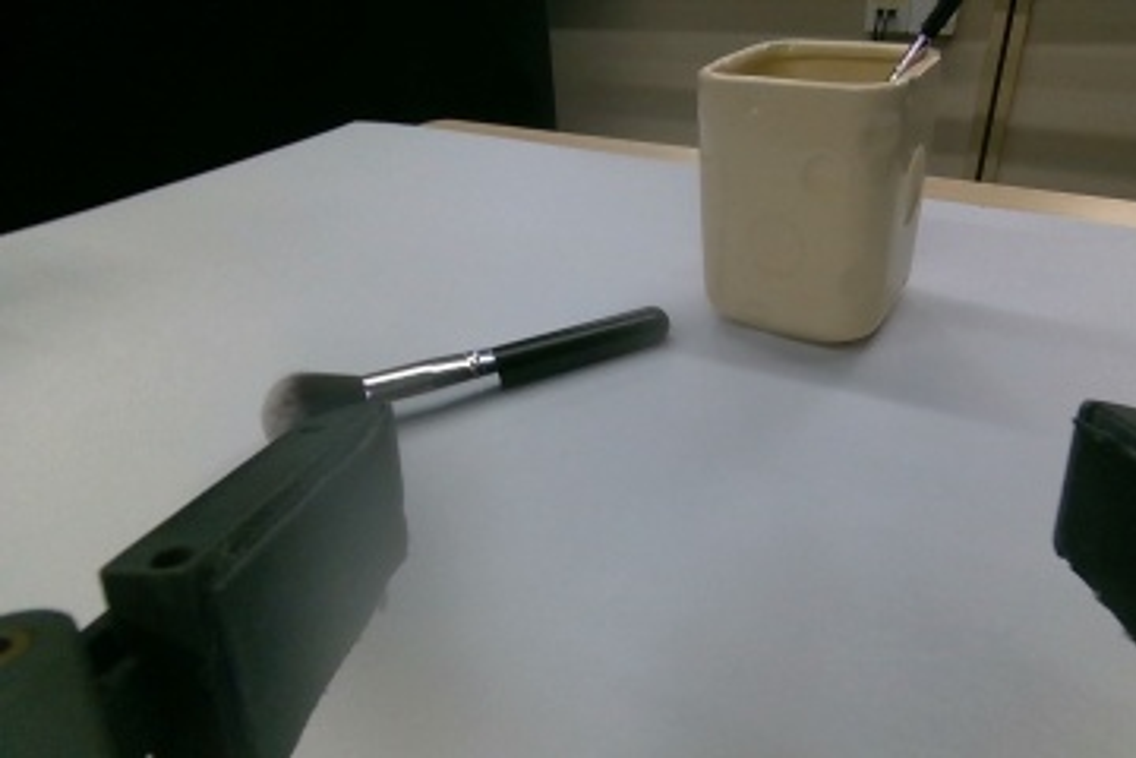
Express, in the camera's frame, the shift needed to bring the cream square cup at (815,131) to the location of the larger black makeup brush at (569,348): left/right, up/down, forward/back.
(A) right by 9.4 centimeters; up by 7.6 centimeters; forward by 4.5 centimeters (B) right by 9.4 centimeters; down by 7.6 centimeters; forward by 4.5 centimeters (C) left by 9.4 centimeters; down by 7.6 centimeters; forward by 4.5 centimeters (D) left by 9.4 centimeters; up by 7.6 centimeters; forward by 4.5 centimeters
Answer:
(C) left by 9.4 centimeters; down by 7.6 centimeters; forward by 4.5 centimeters
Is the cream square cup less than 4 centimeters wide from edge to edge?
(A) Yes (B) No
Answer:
(B) No
